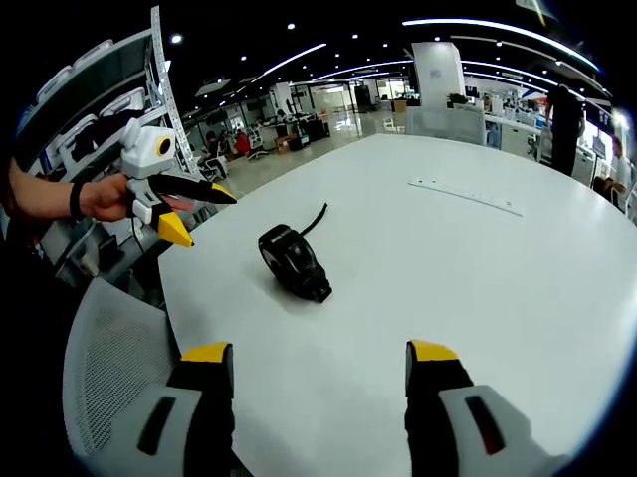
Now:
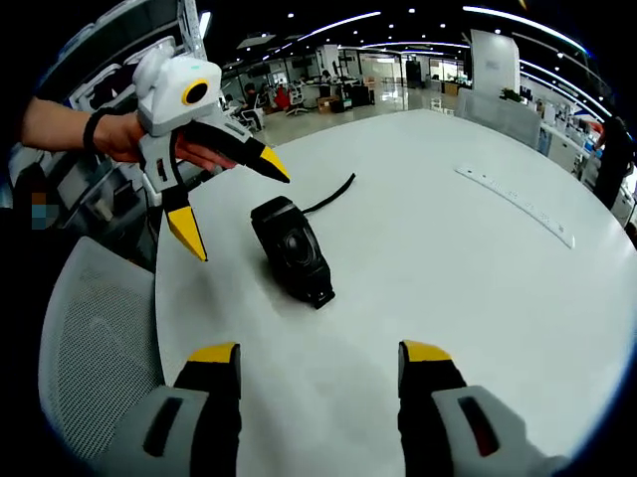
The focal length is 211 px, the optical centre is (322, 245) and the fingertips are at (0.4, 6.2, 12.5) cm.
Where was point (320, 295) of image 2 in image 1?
[321, 291]
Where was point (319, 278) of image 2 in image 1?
[318, 278]
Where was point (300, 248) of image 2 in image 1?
[303, 256]
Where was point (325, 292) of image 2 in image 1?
[325, 288]
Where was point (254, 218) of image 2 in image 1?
[262, 242]
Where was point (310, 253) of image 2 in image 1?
[310, 260]
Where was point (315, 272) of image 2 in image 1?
[313, 275]
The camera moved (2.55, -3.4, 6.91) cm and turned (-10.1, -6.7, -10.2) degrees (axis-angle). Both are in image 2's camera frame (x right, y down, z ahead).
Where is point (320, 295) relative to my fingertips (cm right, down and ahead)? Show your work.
Match in image 1: (321, 291)
Lens distortion: small
Corrected for the turn = (321, 291) rotated by (10.1, 6.7, 10.2) degrees = (341, 255)
Shift in y = 255 − 295 = -40 px
Pixels from centre = 255 − 245 = 10 px
Depth = (focal length × move down − pixels from centre × move ahead) ÷ shift = (211 × (-3.4) − 10 × 6.91) ÷ (-40) = (-717.4 − 69.1) ÷ (-40) = -786.5 ÷ (-40) = 19.7 cm
Right of the camera ≈ -0.2 cm
Down from the camera ≈ 4.8 cm
Offset = (right, down, depth) − fingertips = (-0.2, 4.8, 19.7) − (0.4, 6.2, 12.5) = (-0.6, -1.4, 7.2) cm
Is that point where the fingertips would close? no
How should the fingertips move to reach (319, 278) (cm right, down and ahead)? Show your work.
Match in image 1: (318, 278)
Lens distortion: small
Corrected for the turn = (318, 278) rotated by (10.1, 6.7, 10.2) degrees = (340, 242)
Shift in y = 242 − 278 = -36 px
Pixels from centre = 242 − 245 = -3 px
Depth = (focal length × move down − pixels from centre × move ahead) ÷ shift = (211 × (-3.4) − (-3) × 6.91) ÷ (-36) = (-717.4 − (-20.73)) ÷ (-36) = -696.67 ÷ (-36) = 19.4 cm
Right of the camera = (x − centre x) × depth ÷ focal length = (319 − 322) × 19.4 ÷ 211 = -0.3 cm
Down from the camera = (y − centre y) × depth ÷ focal length = (278 − 245) × 19.4 ÷ 211 = 3.0 cm
Offset = (right, down, depth) − fingertips = (-0.3, 3.0, 19.4) − (0.4, 6.2, 12.5) = (-0.7, -3.2, 6.9) cm
Is that point where the fingertips would close? no
